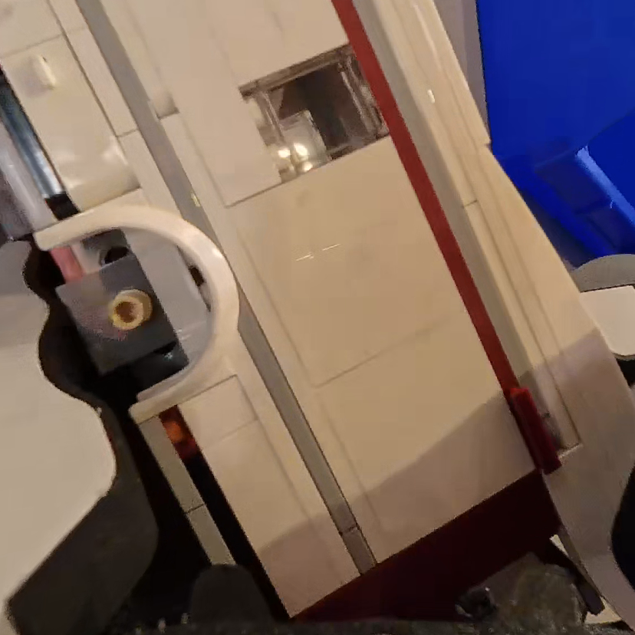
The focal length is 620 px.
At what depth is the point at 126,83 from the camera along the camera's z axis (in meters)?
0.092

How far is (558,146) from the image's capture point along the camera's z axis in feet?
1.011

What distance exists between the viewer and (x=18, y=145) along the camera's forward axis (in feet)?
0.301

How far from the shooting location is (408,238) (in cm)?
10.2

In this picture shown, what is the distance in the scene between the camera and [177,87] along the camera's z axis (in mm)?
93
